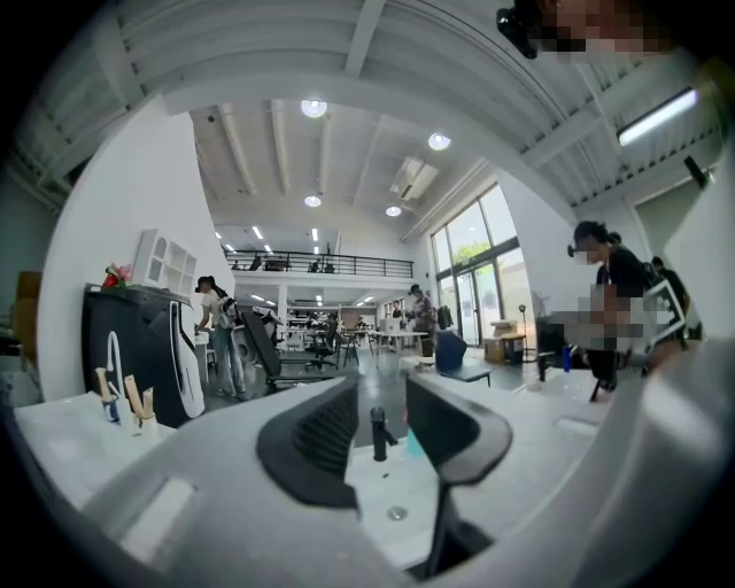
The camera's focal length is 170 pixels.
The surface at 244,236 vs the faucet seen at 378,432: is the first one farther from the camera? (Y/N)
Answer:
Y
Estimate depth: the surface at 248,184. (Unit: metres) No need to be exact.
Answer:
4.3 m
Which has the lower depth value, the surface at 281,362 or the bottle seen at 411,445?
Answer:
the bottle seen at 411,445
